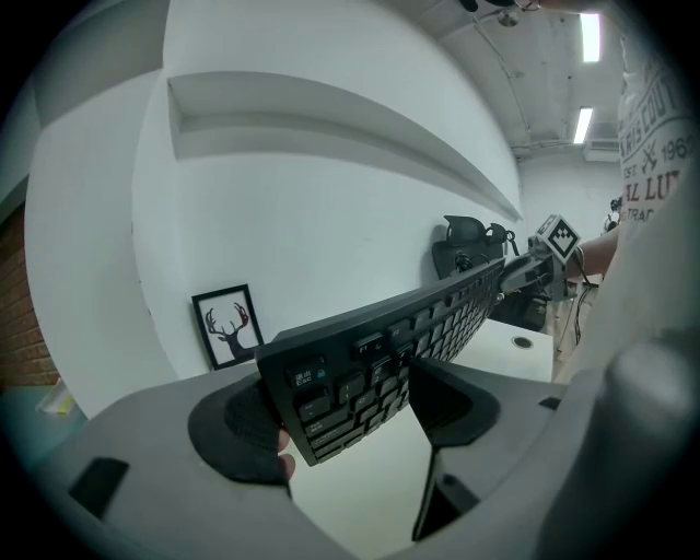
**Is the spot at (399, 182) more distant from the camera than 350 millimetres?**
yep

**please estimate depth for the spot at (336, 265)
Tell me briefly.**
From the lens, the spot at (336, 265) is about 55.0 centimetres away.

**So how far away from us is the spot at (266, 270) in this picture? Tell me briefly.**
The spot at (266, 270) lies at roughly 43.3 centimetres from the camera.

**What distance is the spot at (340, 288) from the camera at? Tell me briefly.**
The range from the camera to the spot at (340, 288) is 56.8 centimetres.

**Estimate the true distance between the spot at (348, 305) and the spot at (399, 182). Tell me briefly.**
Going straight from the spot at (348, 305) to the spot at (399, 182) covers 58.1 centimetres.

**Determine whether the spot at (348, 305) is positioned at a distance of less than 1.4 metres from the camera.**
yep

